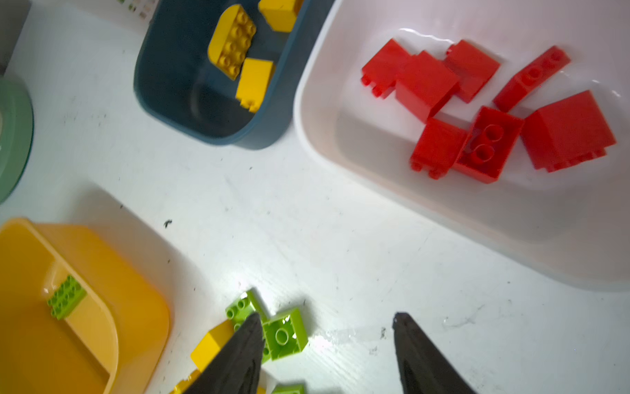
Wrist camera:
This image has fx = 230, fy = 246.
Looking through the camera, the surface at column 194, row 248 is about 0.282 m away.
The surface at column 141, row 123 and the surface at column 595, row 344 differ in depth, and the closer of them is the surface at column 595, row 344.
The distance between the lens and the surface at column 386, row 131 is 0.225 m.
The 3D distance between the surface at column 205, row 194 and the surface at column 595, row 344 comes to 0.375 m.
